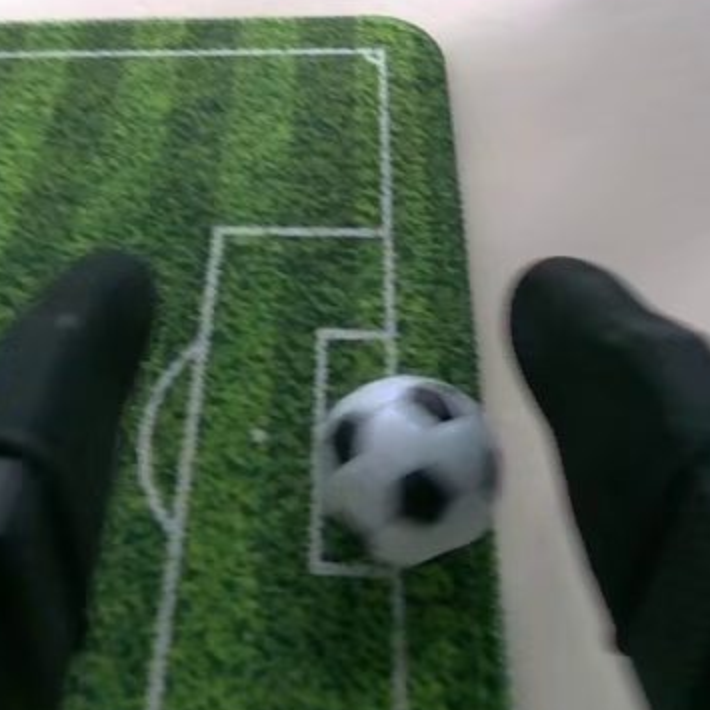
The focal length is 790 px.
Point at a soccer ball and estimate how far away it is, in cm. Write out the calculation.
Location: (409, 461)
Opposite edges: (409, 377), (409, 565)
Span in the image = 565 - 377 = 188 px
True span ≈ 2.4 cm
Depth = focal length × true span / span in the image = 790 × 2.4 / 188 = 10.1 cm
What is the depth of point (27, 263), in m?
0.142
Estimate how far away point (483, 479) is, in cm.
9.6
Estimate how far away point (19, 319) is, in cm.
8.6
